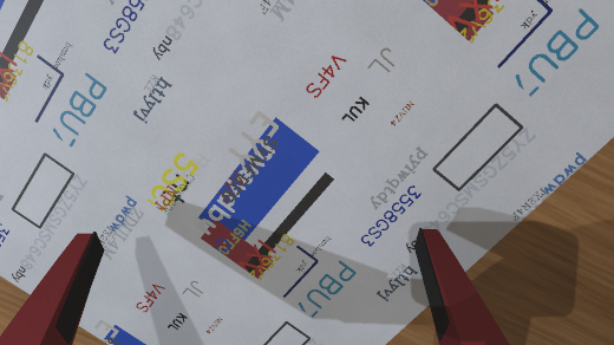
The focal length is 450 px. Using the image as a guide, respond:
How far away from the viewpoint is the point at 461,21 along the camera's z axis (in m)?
0.137

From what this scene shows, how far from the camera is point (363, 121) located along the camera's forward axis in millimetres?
147

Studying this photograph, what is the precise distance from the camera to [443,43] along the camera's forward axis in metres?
0.139

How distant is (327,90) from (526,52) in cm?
6.0

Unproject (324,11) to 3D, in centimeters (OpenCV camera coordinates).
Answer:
(0.5, -4.8, 13.7)

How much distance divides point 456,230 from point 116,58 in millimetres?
128

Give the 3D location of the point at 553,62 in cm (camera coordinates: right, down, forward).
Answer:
(7.4, -3.3, 14.0)

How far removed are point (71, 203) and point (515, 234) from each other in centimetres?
15.8

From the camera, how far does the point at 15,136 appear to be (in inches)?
6.01

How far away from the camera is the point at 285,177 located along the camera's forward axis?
0.154m

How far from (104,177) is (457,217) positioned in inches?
4.89

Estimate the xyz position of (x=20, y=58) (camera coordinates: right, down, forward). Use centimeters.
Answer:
(-9.4, -3.7, 14.4)

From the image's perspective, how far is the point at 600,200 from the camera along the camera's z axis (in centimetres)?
15.3

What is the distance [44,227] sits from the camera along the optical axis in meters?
0.163

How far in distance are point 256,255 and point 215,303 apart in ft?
0.089

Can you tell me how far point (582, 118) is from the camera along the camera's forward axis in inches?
5.69

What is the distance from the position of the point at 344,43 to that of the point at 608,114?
3.34 inches

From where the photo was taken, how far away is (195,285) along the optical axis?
169 millimetres
